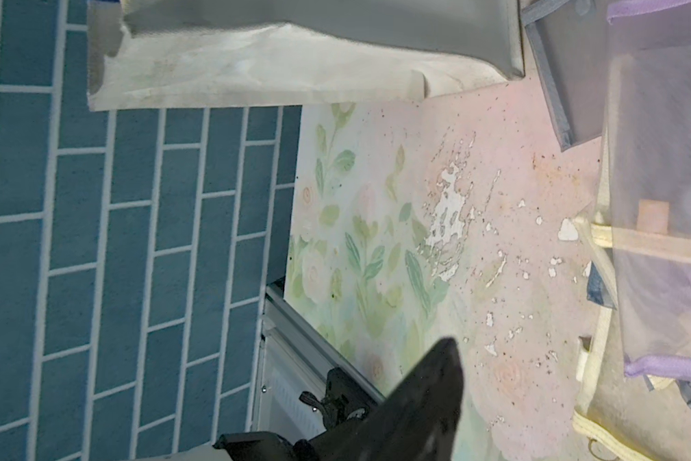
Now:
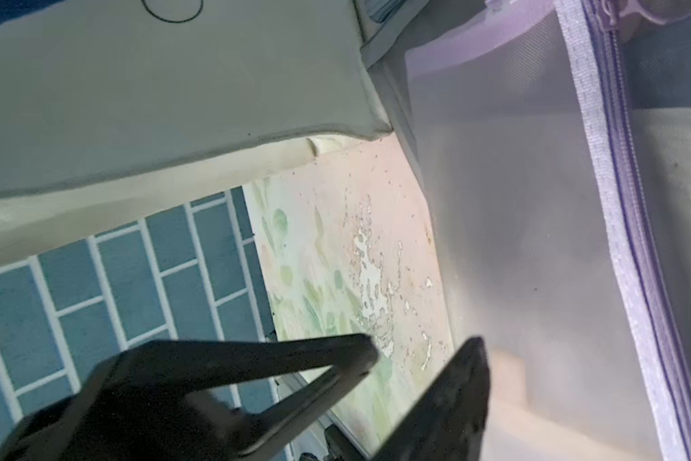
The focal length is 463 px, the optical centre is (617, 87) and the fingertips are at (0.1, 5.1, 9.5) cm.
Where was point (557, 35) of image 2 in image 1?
out of view
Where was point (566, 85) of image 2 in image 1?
out of view
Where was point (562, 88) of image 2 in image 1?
out of view
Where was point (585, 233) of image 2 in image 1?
out of view
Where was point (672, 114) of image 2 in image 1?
out of view
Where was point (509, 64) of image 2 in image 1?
out of view
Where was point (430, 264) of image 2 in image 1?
[528, 186]
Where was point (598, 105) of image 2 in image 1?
out of view
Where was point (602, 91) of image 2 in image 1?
out of view
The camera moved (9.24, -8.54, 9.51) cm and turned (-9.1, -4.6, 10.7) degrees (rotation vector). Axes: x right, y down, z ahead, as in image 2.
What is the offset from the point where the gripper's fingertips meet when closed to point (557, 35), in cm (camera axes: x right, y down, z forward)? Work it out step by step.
Match in image 1: out of view, so can't triangulate
Depth by eye ≈ 14.0 cm
Right of the camera = (x - centre x) · depth / focal length = (557 - 617) · 14.0 / 463 = -1.8 cm
Down from the camera = (y - centre y) · depth / focal length = (35 - 87) · 14.0 / 463 = -1.6 cm
From the fingertips = (right, down, depth) - fingertips = (-1.8, -1.6, 14.0) - (0.1, 5.1, 9.5) = (-1.9, -6.7, 4.5) cm
Would closing now pinch that exact spot? no
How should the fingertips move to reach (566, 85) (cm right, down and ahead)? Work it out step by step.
Match in image 1: out of view, so can't triangulate
Depth by eye ≈ 14.0 cm
Right of the camera = (x - centre x) · depth / focal length = (566 - 617) · 14.0 / 463 = -1.5 cm
Down from the camera = (y - centre y) · depth / focal length = (85 - 87) · 14.0 / 463 = -0.1 cm
From the fingertips = (right, down, depth) - fingertips = (-1.5, -0.1, 14.0) - (0.1, 5.1, 9.5) = (-1.6, -5.2, 4.5) cm
Would closing now pinch that exact spot? no
